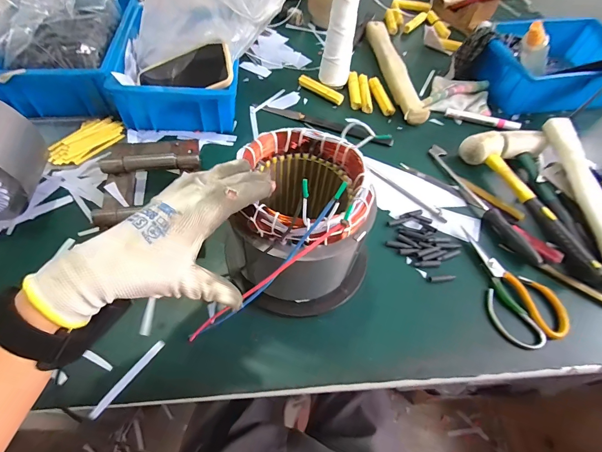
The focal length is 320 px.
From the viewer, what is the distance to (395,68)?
0.708m

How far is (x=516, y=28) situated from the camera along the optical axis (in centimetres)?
74.1

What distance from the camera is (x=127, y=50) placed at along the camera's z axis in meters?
0.570

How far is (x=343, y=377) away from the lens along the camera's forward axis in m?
0.408

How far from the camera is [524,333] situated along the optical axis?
1.428ft

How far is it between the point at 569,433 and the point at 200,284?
3.521ft

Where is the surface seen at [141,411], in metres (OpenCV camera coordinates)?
(-0.509, 0.594, 0.973)

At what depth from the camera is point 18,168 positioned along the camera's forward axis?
409mm

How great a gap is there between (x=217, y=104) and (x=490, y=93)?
568mm

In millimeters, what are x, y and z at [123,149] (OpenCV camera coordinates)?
(-278, -118, 506)

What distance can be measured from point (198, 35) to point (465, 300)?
64.4cm

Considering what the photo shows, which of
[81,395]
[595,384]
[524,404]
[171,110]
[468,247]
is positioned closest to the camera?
[81,395]

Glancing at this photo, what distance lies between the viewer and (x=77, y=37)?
0.535 meters

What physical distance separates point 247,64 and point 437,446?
1.220 meters

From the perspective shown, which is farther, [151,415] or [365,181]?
[151,415]

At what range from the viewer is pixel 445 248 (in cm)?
48.8

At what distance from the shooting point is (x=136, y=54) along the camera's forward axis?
23.16 inches

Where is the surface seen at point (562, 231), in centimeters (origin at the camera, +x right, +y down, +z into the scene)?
(38.6, 1.1, 49.7)

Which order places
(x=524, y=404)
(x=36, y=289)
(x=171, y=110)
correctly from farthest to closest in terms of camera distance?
(x=524, y=404) → (x=171, y=110) → (x=36, y=289)

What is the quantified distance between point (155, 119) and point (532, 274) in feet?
2.125

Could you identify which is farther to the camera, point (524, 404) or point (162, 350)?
point (524, 404)

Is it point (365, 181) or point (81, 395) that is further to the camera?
point (365, 181)

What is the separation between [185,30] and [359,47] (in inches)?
16.08
